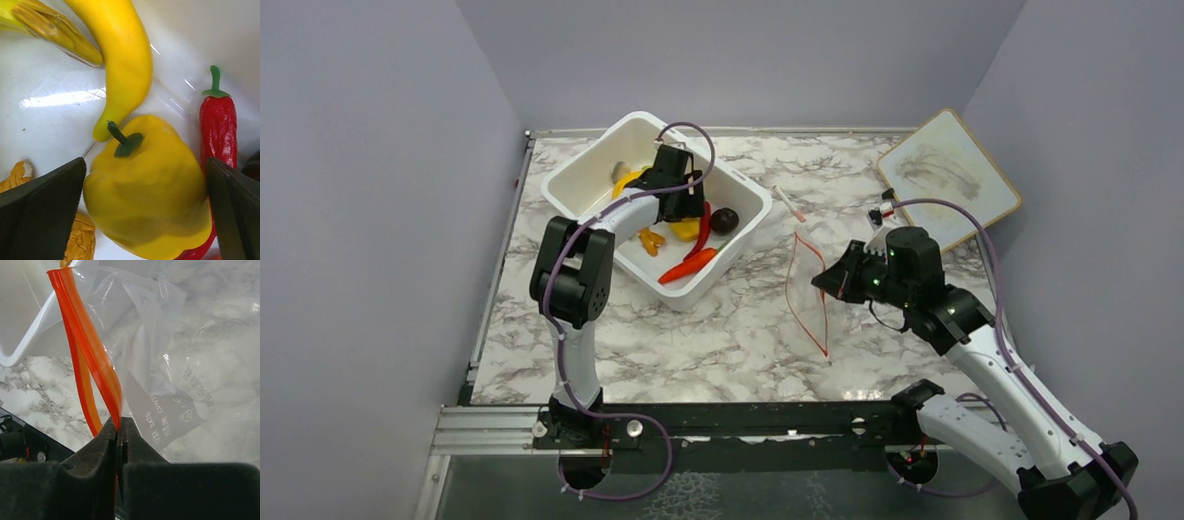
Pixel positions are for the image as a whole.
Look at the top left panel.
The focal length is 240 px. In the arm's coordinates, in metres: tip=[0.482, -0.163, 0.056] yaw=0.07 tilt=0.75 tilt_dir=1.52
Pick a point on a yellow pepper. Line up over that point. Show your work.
Yellow pepper: pixel (152, 173)
Going straight down, the gripper lands at: (145, 162)
Gap right in the image: about 0.000 m
Gap up in the image: about 0.004 m
Image right, in the arm's axes = (cos(yaw), sin(yaw)) = (cos(0.07), sin(0.07)) = (0.998, 0.070)
Image up, in the arm's axes = (-sin(yaw), cos(yaw)) = (-0.070, 0.998)
Move = gap right * image right + gap up * image up = 0.000 * (0.998, 0.070) + 0.004 * (-0.070, 0.998) = (0.000, 0.004) m
Target = tip + move = (0.482, -0.163) + (0.000, 0.004) = (0.482, -0.159) m
Distance to move = sqrt(0.000^2 + 0.004^2) = 0.004 m
Lined up to begin with (within 0.02 m)? 0.004 < 0.02, so yes
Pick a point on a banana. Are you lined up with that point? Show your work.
Banana: pixel (128, 48)
Going straight down, the gripper lands at: (145, 162)
Gap right in the image: about -0.009 m
Gap up in the image: about 0.069 m
Image right, in the arm's axes = (cos(yaw), sin(yaw)) = (cos(0.07), sin(0.07)) = (0.998, 0.070)
Image up, in the arm's axes = (-sin(yaw), cos(yaw)) = (-0.070, 0.998)
Move = gap right * image right + gap up * image up = -0.009 * (0.998, 0.070) + 0.069 * (-0.070, 0.998) = (-0.014, 0.068) m
Target = tip + move = (0.482, -0.163) + (-0.014, 0.068) = (0.468, -0.095) m
Distance to move = sqrt((-0.014)^2 + 0.068^2) = 0.069 m
Lined up (within 0.02 m)? 0.069 >= 0.02, so no
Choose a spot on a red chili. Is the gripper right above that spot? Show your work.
Red chili: pixel (217, 127)
Going straight down, the gripper lands at: (145, 162)
Gap right in the image: about 0.050 m
Gap up in the image: about 0.021 m
Image right, in the arm's axes = (cos(yaw), sin(yaw)) = (cos(0.07), sin(0.07)) = (0.998, 0.070)
Image up, in the arm's axes = (-sin(yaw), cos(yaw)) = (-0.070, 0.998)
Move = gap right * image right + gap up * image up = 0.050 * (0.998, 0.070) + 0.021 * (-0.070, 0.998) = (0.048, 0.024) m
Target = tip + move = (0.482, -0.163) + (0.048, 0.024) = (0.530, -0.139) m
Distance to move = sqrt(0.048^2 + 0.024^2) = 0.054 m
Lined up (within 0.02 m)? 0.054 >= 0.02, so no
